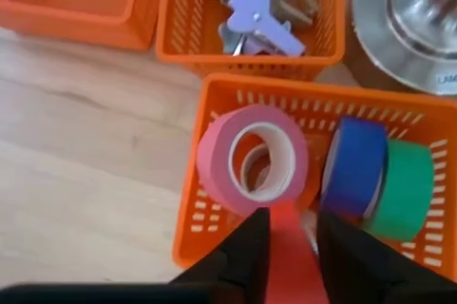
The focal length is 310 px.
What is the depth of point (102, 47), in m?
0.25
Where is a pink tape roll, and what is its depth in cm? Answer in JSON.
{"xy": [261, 120], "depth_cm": 16.7}
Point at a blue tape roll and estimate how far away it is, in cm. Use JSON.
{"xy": [352, 177], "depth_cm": 17.0}
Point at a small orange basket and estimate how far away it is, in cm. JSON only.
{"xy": [424, 119], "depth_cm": 18.6}
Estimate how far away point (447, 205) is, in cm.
16.9
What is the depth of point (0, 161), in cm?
23.9
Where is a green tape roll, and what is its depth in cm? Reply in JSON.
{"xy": [396, 219], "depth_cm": 16.5}
